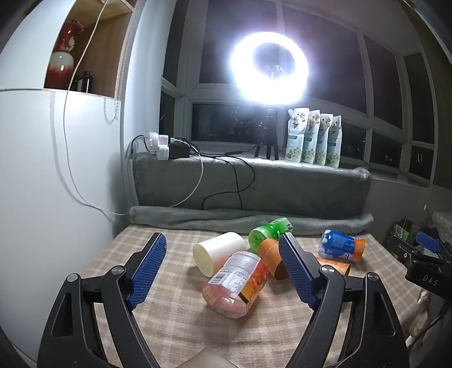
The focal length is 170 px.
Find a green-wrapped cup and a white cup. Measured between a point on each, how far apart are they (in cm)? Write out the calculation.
Green-wrapped cup: at (268, 233), depth ≈ 38.8 cm
White cup: at (219, 252), depth ≈ 31.4 cm
Gap across the image ≈ 11.5 cm
Depth gap = 38.8 − 31.4 = 7.4 cm
Distance = √(gap across the image² + depth gap²) = √(11.5² + 7.4²) = 13.7 cm
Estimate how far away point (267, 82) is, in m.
0.511
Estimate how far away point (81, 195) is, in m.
0.330
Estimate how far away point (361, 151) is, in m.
1.193
